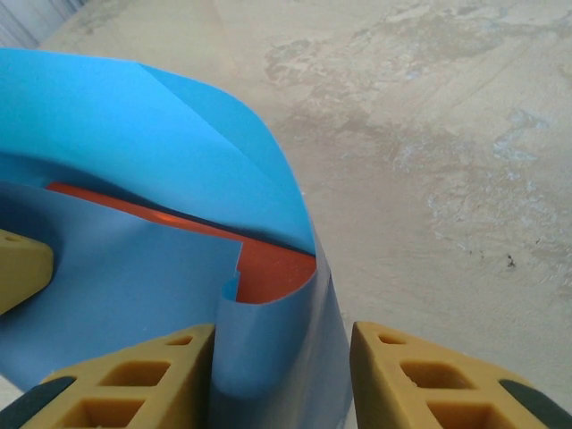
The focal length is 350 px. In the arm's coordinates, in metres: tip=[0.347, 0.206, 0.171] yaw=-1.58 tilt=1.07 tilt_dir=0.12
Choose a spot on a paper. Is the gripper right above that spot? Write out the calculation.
Paper: at (141, 265)
Going straight down, the gripper lands at: (342, 400)
Error right in the image: about -0.056 m
Error up in the image: about 0.030 m
Image right, in the arm's axes = (cos(yaw), sin(yaw)) = (cos(-1.58), sin(-1.58)) = (-0.009, -1.000)
Image up, in the arm's axes = (-sin(yaw), cos(yaw)) = (1.000, -0.009)
Move = error right * image right + error up * image up = -0.056 * (-0.009, -1.000) + 0.030 * (1.000, -0.009) = (0.031, 0.056) m
Goal = tip + move = (0.347, 0.206) + (0.031, 0.056) = (0.378, 0.262) m
Length of the move = sqrt(0.031^2 + 0.056^2) = 0.064 m
Lined up (within 0.02 m)? 0.064 >= 0.02, so no
